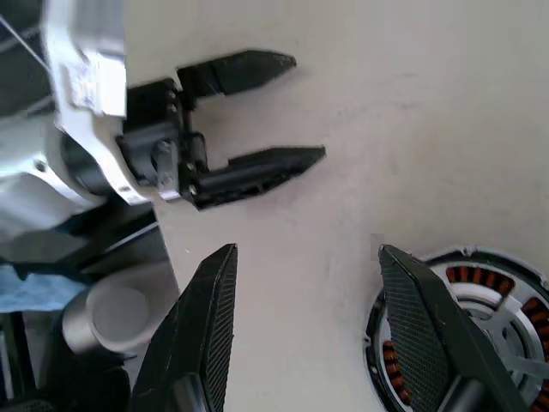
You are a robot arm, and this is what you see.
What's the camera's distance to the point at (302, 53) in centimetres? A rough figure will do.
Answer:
About 25 cm
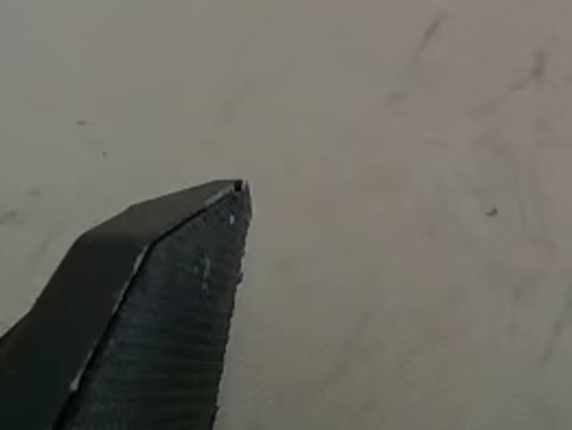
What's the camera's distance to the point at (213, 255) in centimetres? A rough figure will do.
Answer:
About 10 cm
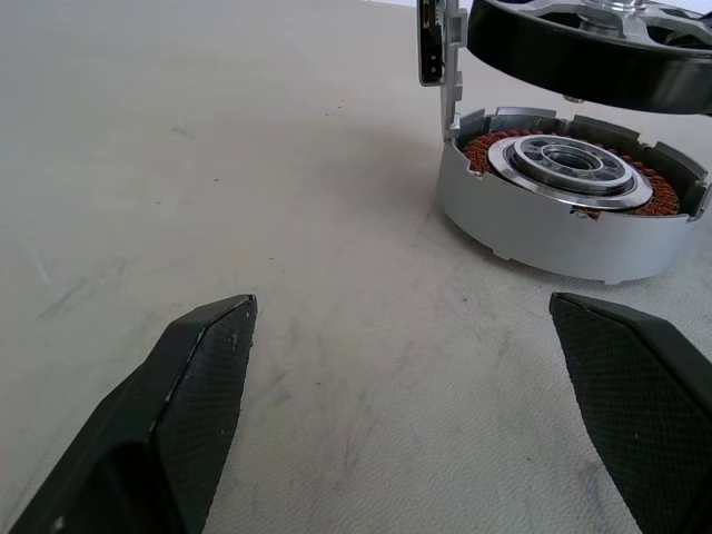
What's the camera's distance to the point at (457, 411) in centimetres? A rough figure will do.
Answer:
About 11 cm
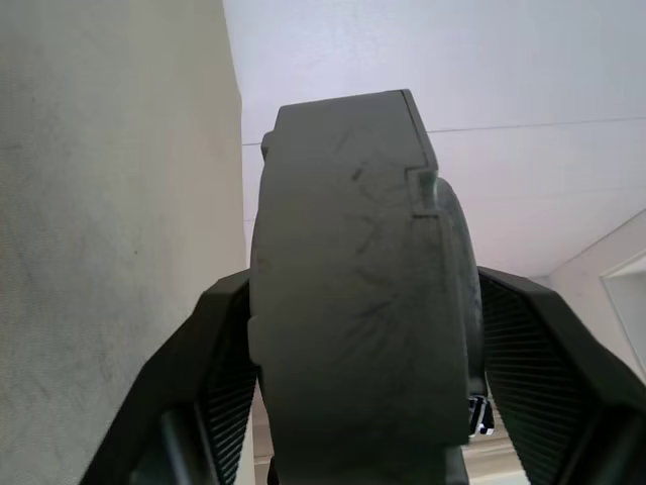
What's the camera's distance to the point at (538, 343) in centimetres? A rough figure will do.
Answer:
About 7 cm
